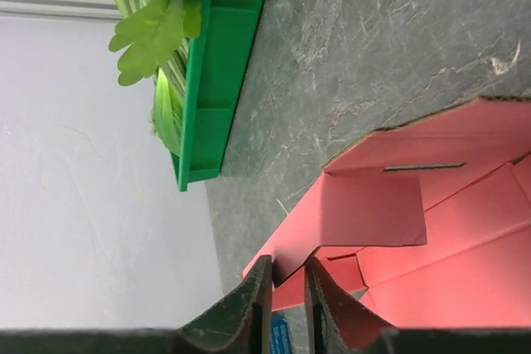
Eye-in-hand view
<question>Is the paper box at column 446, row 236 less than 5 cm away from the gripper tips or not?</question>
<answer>no</answer>
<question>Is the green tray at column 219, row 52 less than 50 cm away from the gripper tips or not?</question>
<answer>yes</answer>
